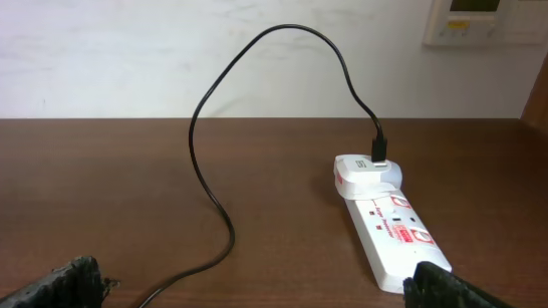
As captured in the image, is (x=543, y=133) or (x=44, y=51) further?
(x=543, y=133)

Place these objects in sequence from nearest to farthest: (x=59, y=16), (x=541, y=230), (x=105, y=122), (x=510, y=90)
(x=541, y=230)
(x=59, y=16)
(x=105, y=122)
(x=510, y=90)

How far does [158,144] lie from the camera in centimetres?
51.1

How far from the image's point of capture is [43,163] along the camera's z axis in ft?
1.49

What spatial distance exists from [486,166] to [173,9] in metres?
0.54

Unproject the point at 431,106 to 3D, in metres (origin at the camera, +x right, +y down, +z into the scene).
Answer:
(0.299, -0.090, 0.636)

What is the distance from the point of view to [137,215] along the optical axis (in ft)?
1.20

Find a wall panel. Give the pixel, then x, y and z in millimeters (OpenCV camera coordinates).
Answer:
(482, 7), at (344, -243, 553)

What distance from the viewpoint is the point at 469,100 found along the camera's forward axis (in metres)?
0.64

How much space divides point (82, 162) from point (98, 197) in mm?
104

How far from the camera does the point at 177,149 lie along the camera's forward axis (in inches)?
19.70

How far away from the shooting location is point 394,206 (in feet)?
1.16

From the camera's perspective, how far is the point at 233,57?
0.56m

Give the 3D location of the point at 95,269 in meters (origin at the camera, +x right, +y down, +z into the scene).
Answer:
(-0.051, 0.033, 0.090)

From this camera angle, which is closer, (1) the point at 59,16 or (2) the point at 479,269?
(2) the point at 479,269

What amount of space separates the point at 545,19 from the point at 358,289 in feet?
1.94

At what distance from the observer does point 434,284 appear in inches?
3.34

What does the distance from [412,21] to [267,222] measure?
42.8 centimetres
